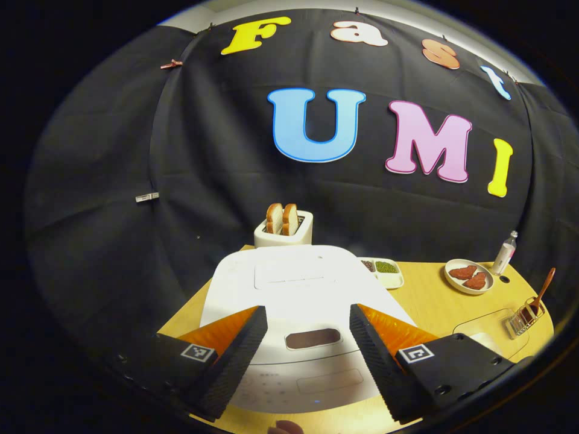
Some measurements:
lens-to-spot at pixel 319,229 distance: 68.4 cm.
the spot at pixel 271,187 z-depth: 65.9 cm.
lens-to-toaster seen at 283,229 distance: 46.2 cm.
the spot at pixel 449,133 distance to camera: 43.5 cm.
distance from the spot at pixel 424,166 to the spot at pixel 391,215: 23.0 cm.
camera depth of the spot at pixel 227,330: 10.2 cm.
